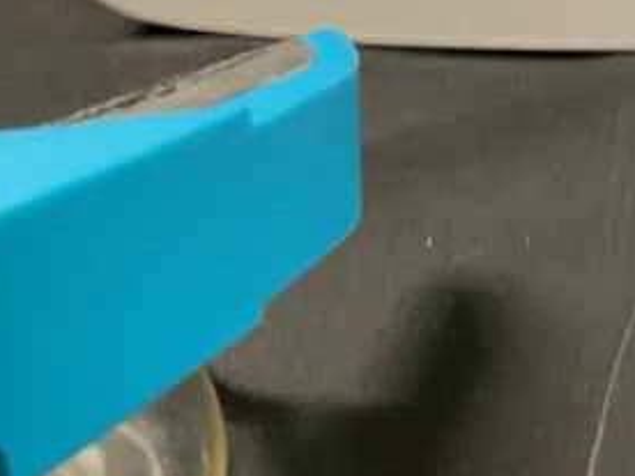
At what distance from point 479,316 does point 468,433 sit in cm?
3.0

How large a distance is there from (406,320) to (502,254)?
29mm

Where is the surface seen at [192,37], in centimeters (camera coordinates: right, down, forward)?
(-3.7, -5.9, 29.9)

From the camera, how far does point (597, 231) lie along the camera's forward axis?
0.226 metres

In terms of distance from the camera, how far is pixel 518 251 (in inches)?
8.84

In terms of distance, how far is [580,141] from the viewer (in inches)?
9.80

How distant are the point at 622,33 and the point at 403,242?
0.091 metres

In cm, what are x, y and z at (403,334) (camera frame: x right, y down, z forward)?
(1.8, 2.1, 21.2)

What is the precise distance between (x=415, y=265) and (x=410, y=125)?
0.051 m

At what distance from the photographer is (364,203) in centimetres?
24.3

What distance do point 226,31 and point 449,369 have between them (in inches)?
5.32

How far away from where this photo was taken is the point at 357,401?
20.0 cm

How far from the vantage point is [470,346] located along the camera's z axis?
20.7cm

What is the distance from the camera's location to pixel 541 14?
0.269 metres

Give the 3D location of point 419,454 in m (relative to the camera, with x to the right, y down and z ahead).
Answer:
(0.020, 0.041, 0.189)

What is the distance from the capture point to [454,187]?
243 mm

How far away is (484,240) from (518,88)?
5.9 centimetres

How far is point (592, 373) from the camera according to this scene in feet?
0.649
